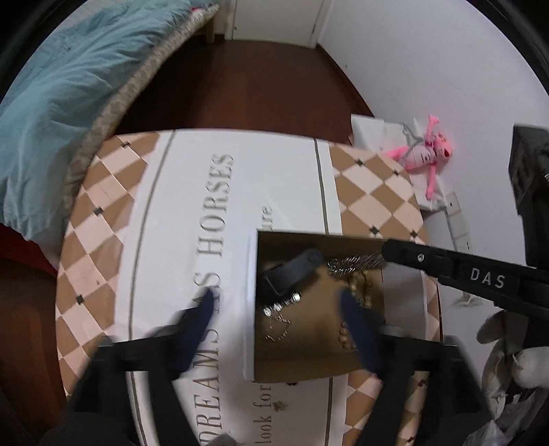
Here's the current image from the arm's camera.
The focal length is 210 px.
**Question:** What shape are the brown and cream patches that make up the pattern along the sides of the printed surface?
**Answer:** Diamonds

**Question:** I need to know which of the surface at x=419, y=117 and the surface at x=413, y=287 is farther from the camera.
**Answer:** the surface at x=419, y=117

**Question:** depth from camera for the open cardboard box located at x=308, y=364
**Answer:** about 16.9cm

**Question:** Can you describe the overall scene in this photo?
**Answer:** An open box holding chains and other small items sits on a patterned surface printed with words, in what looks like a bedroom. A black mechanical arm reaches in from the right, and blurry dark gripper parts show at the bottom. There is bedding at the upper left and a pink toy near the wall on the right.

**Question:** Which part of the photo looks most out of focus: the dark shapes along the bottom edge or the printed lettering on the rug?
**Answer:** The dark shapes along the bottom edge

**Question:** As seen in the photo, which lies farther from the camera: the surface at x=329, y=62 or the surface at x=431, y=165?
**Answer:** the surface at x=329, y=62

